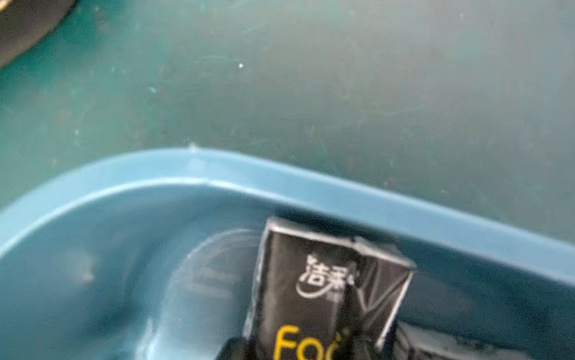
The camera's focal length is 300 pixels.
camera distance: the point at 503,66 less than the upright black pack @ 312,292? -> no
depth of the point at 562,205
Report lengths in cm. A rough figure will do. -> 11 centimetres
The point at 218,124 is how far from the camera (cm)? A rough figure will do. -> 12 centimetres
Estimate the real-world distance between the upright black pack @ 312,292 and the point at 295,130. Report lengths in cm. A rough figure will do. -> 6 centimetres
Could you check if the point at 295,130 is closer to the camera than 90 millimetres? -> no
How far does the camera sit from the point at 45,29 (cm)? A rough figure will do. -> 12 centimetres
